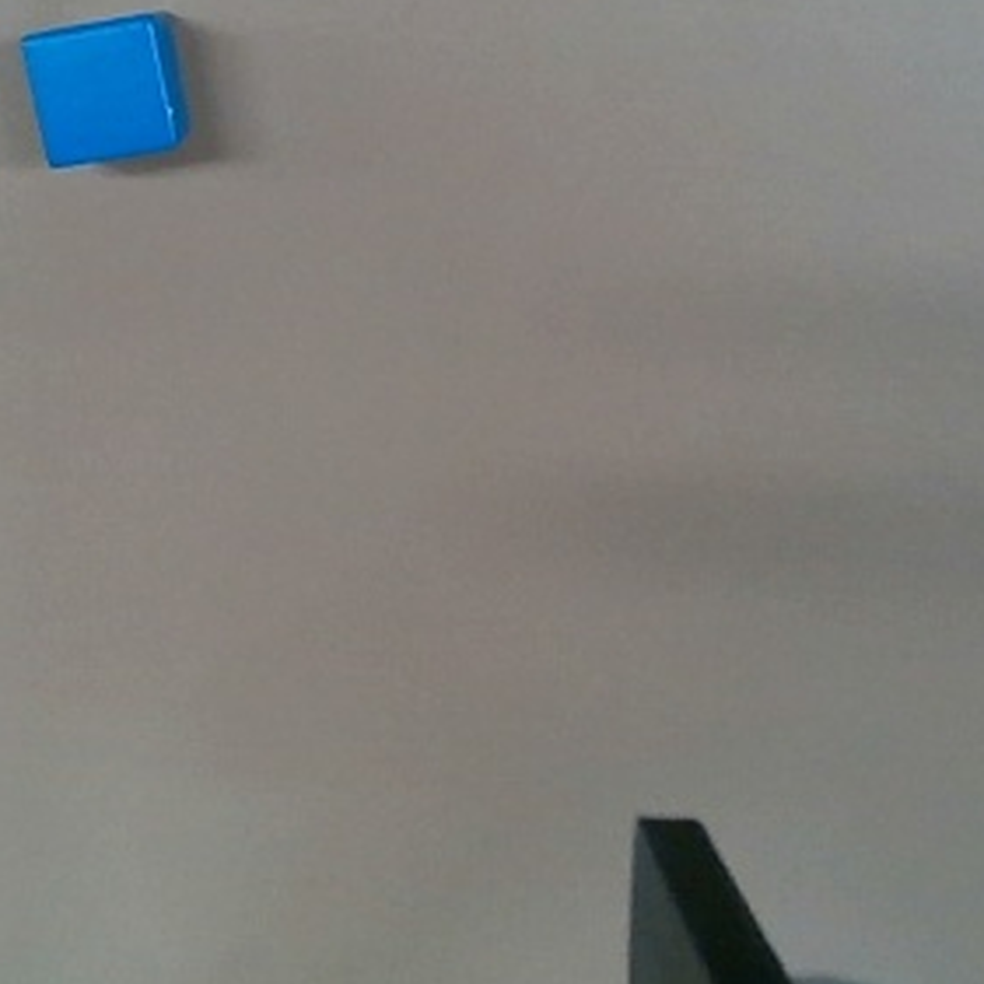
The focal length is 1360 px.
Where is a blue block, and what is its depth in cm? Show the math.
Pixel: (106, 75)
Endpoints: (38, 102), (180, 78)
Size in pixels = sqrt((180 - 38)**2 + (102 - 78)**2) = 144 px
Physical size ~ 5.2 cm
Distance from the camera = focal length * physical size / size in pixels = 1360 * 5.2 / 144 = 49.1 cm
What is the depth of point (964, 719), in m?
0.617
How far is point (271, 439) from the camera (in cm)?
58.0
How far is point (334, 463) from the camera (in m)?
0.583
